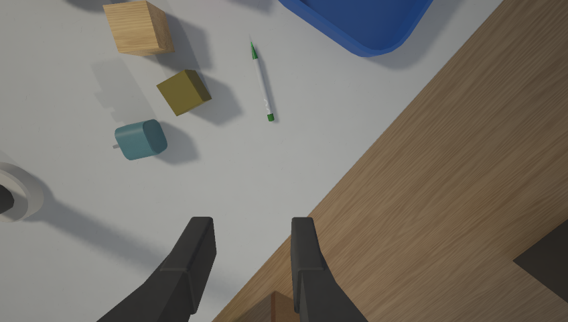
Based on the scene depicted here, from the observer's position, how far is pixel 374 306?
5.091 feet

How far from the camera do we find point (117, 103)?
299 millimetres

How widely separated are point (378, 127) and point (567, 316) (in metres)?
2.733

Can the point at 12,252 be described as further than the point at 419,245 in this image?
No

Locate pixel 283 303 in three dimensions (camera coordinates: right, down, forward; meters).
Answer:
(-0.002, 0.893, 1.406)

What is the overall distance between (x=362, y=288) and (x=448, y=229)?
2.143 ft

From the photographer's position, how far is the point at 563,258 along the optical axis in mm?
1293

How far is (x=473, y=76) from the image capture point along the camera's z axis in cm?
104.5

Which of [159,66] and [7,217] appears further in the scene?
[7,217]

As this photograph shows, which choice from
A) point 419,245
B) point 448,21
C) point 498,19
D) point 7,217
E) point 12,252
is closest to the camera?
point 448,21

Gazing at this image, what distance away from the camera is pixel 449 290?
60.54 inches

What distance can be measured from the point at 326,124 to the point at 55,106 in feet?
1.196

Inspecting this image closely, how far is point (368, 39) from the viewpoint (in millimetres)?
286

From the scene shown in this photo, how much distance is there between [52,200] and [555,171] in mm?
2077

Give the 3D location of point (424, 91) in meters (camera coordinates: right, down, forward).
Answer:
(0.666, -0.327, 1.058)

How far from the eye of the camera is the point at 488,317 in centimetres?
165.9

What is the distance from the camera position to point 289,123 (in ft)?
1.052
